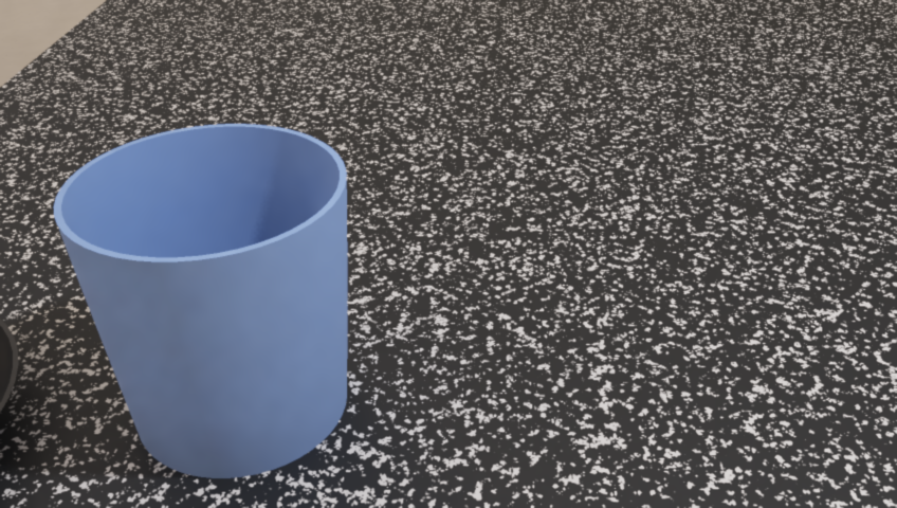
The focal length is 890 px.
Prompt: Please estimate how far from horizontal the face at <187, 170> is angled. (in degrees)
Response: 86°

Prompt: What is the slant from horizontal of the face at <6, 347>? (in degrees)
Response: 49°

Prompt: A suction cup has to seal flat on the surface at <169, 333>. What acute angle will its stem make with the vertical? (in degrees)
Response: 86°

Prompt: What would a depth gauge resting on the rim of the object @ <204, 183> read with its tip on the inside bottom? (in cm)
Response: 8.8 centimetres

